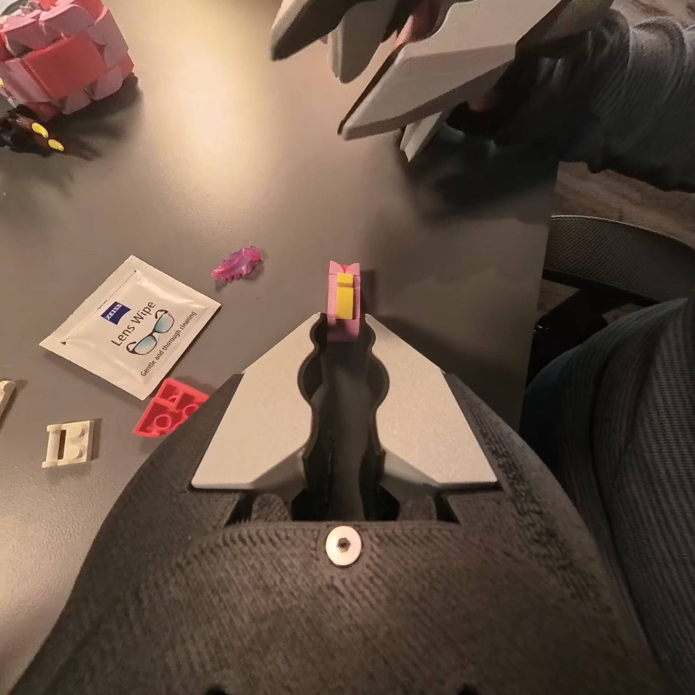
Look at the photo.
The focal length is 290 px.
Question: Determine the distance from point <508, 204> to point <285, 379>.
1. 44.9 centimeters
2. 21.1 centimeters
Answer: 2.

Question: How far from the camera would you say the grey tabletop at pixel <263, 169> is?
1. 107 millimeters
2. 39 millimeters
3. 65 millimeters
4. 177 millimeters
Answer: 4.

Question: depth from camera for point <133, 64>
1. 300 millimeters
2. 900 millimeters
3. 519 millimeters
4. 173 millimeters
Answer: 4.

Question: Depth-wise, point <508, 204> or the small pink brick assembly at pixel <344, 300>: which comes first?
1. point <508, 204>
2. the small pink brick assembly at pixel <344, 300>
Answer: 2.

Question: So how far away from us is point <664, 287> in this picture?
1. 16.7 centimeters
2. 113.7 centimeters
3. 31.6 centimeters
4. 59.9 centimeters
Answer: 3.

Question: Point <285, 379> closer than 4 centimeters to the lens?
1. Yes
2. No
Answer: 2.

